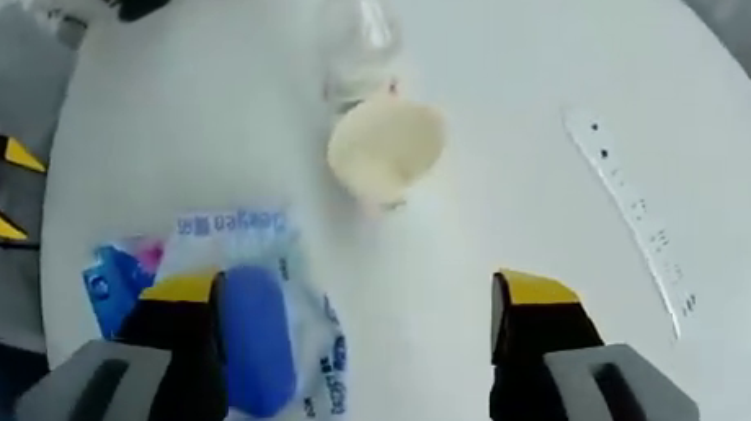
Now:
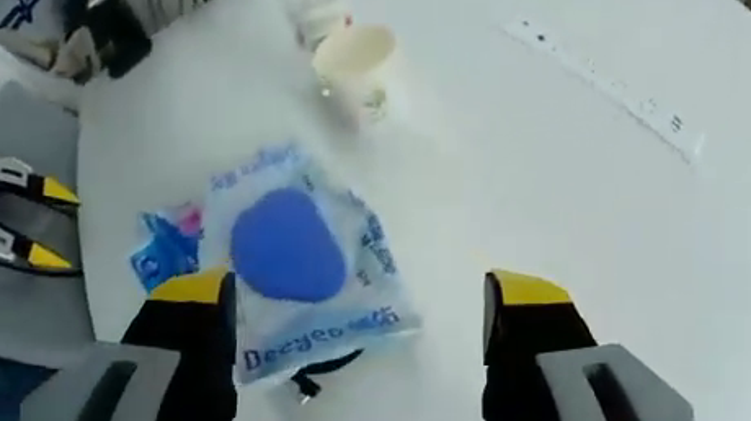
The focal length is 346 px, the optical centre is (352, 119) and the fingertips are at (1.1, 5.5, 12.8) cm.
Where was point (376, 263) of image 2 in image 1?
[327, 397]
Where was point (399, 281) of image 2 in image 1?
out of view
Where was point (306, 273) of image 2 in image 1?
[252, 378]
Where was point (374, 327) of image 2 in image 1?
out of view
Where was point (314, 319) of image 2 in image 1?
out of view
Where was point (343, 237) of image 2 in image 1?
[302, 352]
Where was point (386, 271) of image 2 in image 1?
[334, 410]
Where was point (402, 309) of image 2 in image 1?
out of view
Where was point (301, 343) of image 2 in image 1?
out of view
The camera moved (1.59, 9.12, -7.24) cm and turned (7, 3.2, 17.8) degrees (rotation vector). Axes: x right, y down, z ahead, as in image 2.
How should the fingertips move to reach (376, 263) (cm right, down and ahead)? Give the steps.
In image 1: (327, 397)
Lens distortion: too large to triangulate
Depth ≈ 21.1 cm
Right of the camera ≈ 1.5 cm
Down from the camera ≈ 9.4 cm
From the fingertips = (right, down, depth) - fingertips = (1.5, 9.4, 21.1) - (1.1, 5.5, 12.8) = (0.4, 3.9, 8.3) cm
Between the fingers? no
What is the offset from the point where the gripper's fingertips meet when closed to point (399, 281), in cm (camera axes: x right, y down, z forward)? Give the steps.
In image 1: out of view, so can't triangulate
Depth ≈ 19.7 cm
Right of the camera ≈ 2.9 cm
Down from the camera ≈ 10.1 cm
From the fingertips = (right, down, depth) - fingertips = (2.9, 10.1, 19.7) - (1.1, 5.5, 12.8) = (1.8, 4.6, 6.9) cm
Between the fingers? no
